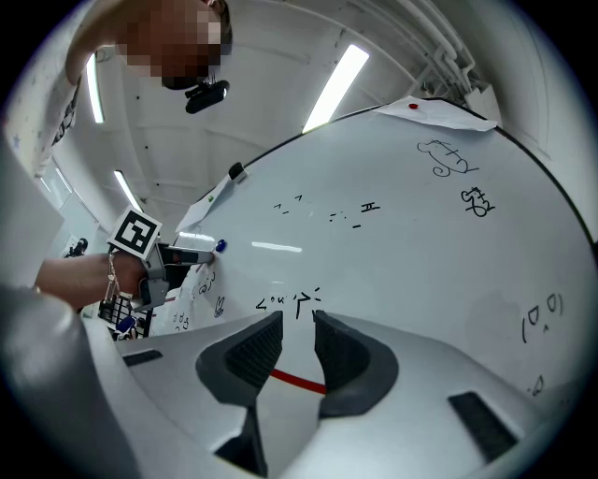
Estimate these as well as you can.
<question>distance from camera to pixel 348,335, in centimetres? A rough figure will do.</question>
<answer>7 centimetres</answer>
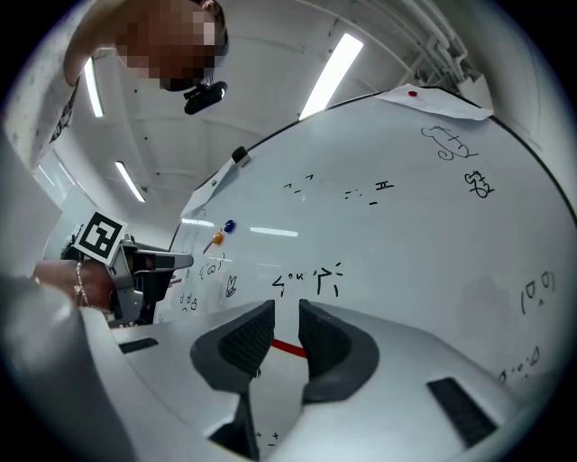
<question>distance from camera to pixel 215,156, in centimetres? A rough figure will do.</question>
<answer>249 centimetres</answer>
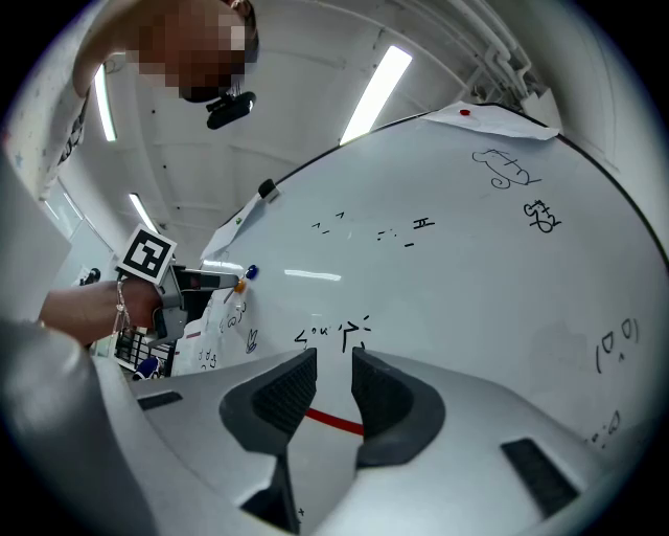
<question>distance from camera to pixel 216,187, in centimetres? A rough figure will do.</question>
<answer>240 centimetres</answer>
